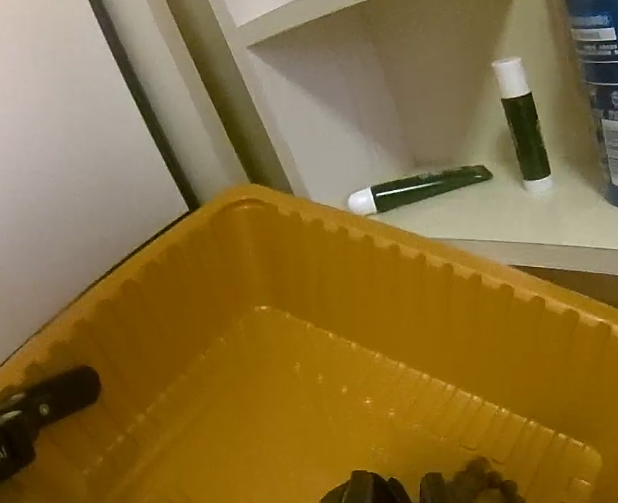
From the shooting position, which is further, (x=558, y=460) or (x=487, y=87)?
(x=487, y=87)

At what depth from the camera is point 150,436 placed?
0.254 metres

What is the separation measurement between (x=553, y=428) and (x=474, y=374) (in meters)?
0.047

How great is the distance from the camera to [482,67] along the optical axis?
28.4 centimetres

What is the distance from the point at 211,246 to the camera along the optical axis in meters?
0.290

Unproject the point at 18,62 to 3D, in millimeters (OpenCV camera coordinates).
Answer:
(-242, -164, 375)

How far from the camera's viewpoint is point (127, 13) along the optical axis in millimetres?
404

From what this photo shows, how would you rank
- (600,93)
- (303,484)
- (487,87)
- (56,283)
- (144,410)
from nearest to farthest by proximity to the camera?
(600,93) → (303,484) → (144,410) → (487,87) → (56,283)

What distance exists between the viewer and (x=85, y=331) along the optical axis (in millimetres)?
241

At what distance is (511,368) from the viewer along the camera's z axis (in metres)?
0.226

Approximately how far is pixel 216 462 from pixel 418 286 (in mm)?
128

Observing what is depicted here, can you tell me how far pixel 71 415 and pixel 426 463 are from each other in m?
0.169

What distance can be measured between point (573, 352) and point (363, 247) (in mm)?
109

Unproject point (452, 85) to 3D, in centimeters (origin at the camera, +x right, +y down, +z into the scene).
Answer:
(8.2, -10.3, 30.3)

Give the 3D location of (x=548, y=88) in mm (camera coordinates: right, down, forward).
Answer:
(124, -94, 261)

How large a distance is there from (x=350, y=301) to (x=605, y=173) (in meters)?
0.142

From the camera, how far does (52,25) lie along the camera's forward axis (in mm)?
389

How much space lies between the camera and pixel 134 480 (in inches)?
9.28

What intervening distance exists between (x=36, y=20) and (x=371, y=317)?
1.221 feet

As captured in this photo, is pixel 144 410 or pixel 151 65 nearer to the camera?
pixel 144 410

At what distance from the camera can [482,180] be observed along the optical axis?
0.292 m

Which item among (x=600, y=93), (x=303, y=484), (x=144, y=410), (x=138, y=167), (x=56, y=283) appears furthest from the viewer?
(x=138, y=167)

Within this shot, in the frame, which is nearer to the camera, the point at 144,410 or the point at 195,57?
the point at 144,410
